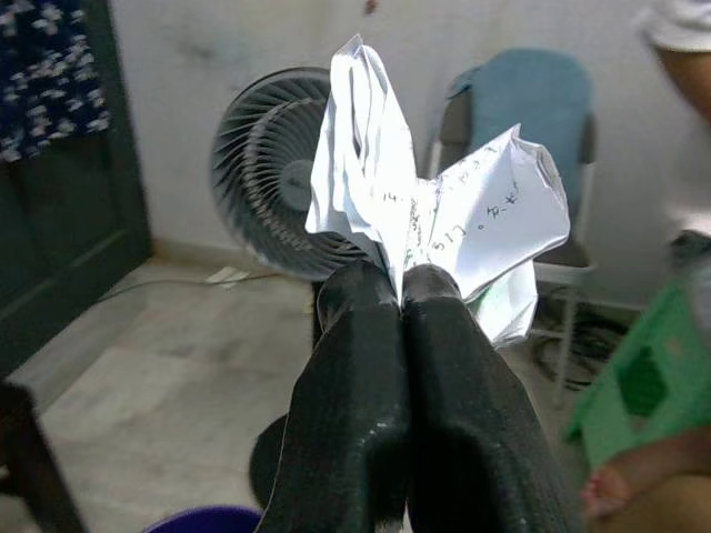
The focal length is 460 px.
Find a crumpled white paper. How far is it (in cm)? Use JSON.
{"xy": [427, 205], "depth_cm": 11.9}
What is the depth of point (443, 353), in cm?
6.5
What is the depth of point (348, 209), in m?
0.097
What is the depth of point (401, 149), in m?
0.107
